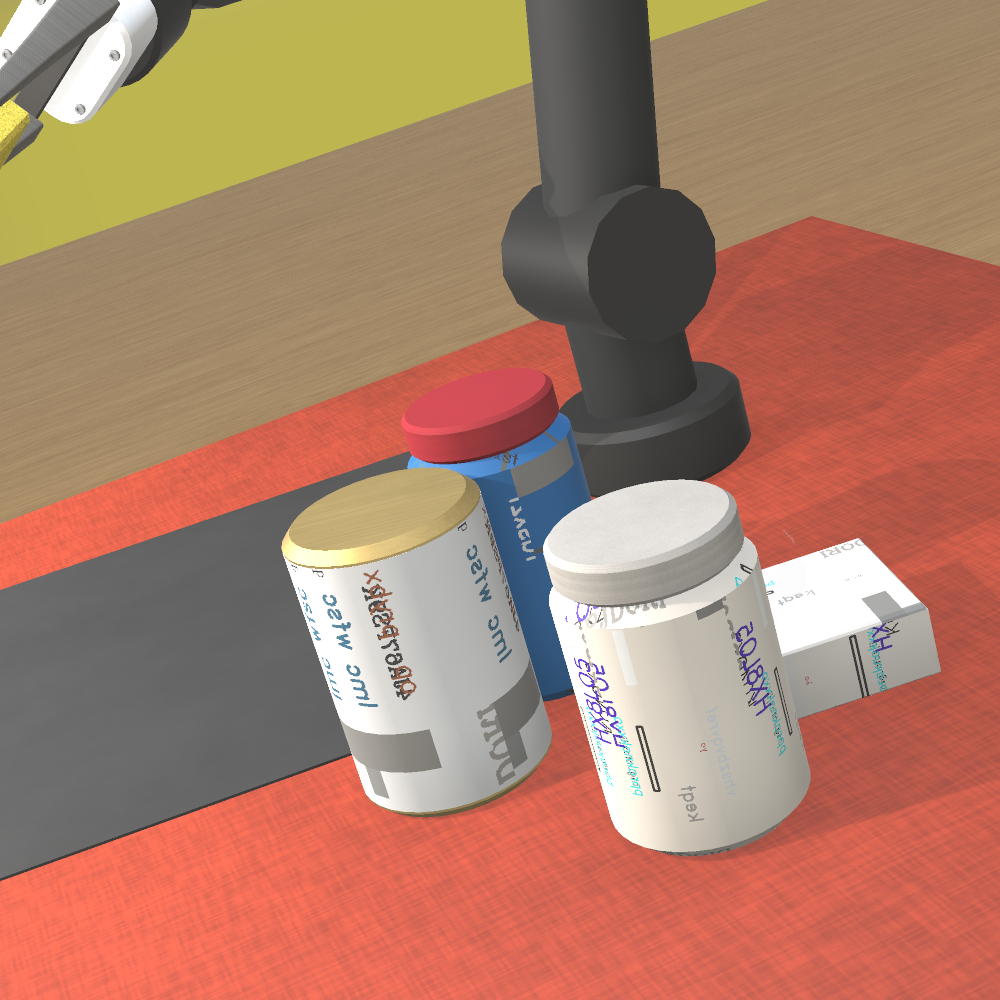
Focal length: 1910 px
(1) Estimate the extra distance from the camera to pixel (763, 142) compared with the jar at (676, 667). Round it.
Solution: 352cm.
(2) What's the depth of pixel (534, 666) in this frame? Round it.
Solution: 74cm.
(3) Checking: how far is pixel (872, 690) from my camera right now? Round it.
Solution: 69cm.
